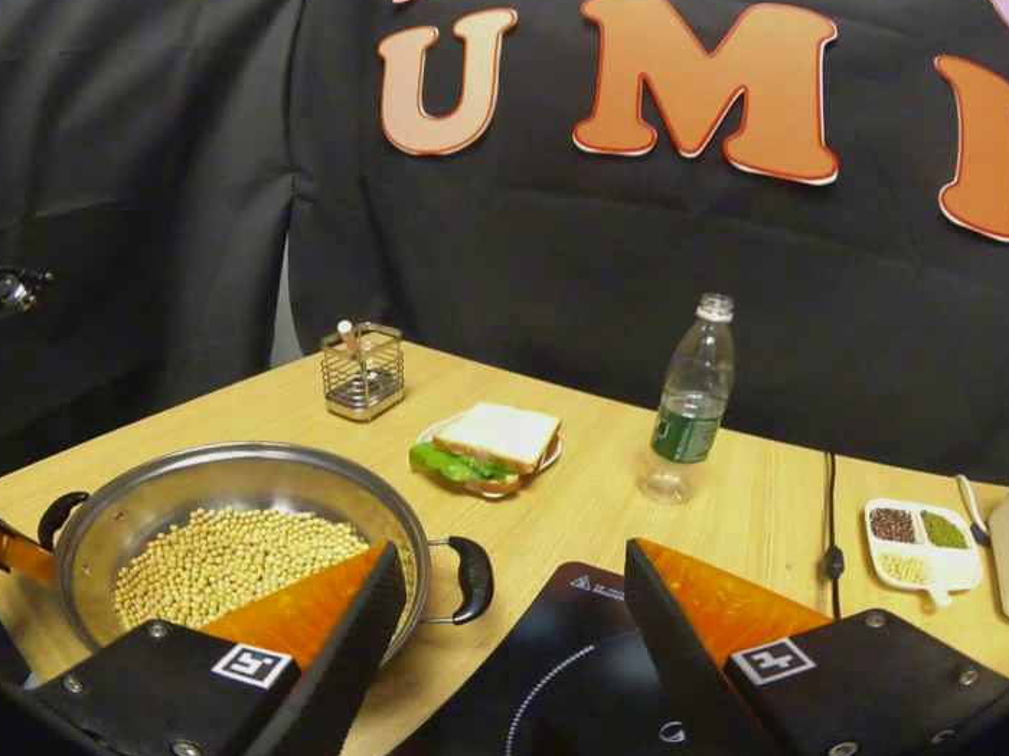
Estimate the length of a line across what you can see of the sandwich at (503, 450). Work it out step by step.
True span ≈ 11.3 cm
Edge pixels: (431, 437), (543, 458)
Span in the image = √((543 - 431)² + (458 - 437)²) = 114 px
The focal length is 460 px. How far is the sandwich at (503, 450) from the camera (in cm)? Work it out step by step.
Depth = focal length × true span / span in the image = 460 × 11.3 / 114 = 45.6 cm
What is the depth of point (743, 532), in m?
0.37
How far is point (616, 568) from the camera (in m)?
0.34
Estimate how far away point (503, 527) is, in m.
0.39
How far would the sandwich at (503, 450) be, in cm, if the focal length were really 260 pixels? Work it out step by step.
Depth = focal length × true span / span in the image = 260 × 11.3 / 114 = 25.8 cm
